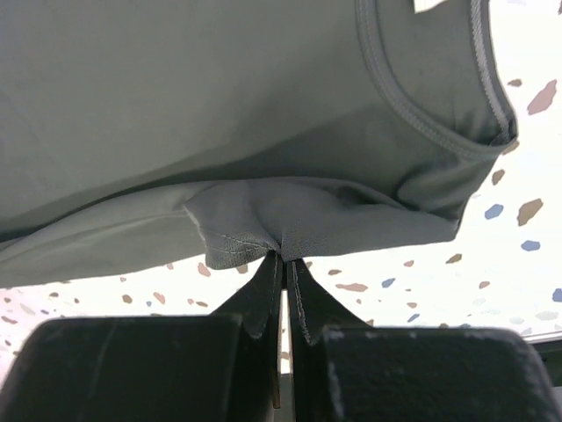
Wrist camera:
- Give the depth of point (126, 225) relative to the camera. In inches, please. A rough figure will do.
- Maybe 12 inches.
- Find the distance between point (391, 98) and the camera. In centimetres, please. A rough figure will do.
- About 23 centimetres from the camera.
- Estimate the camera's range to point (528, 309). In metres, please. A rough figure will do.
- Around 0.33 metres.
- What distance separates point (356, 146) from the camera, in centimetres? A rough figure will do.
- Close to 25 centimetres.
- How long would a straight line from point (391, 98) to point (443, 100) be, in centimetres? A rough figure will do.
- It comes to 3 centimetres.
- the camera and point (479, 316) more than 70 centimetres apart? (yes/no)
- No.
